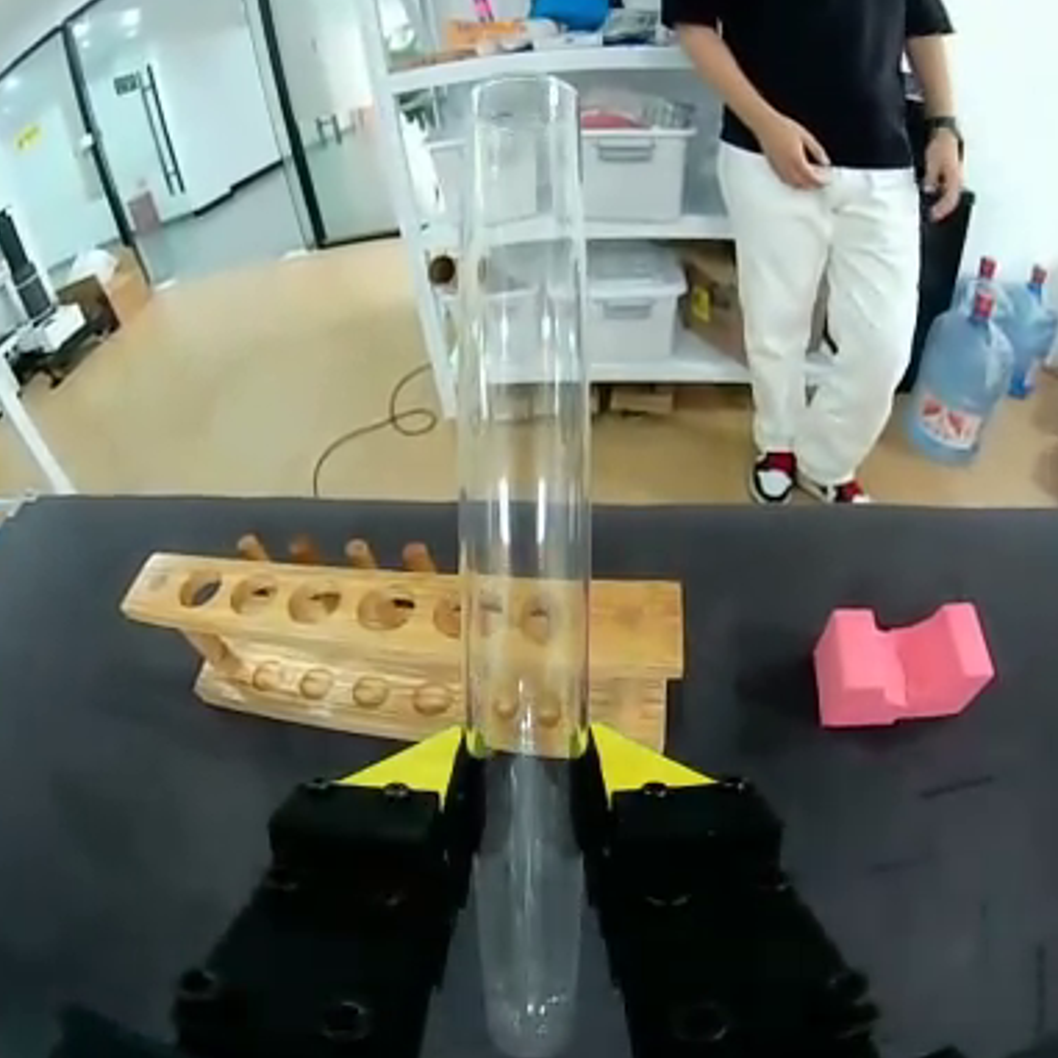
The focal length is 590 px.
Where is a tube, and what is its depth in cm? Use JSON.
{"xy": [520, 267], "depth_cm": 9.3}
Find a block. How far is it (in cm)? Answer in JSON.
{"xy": [862, 690], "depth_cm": 21.4}
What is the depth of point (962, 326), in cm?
116.7
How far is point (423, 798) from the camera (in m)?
0.077
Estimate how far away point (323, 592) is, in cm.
21.8
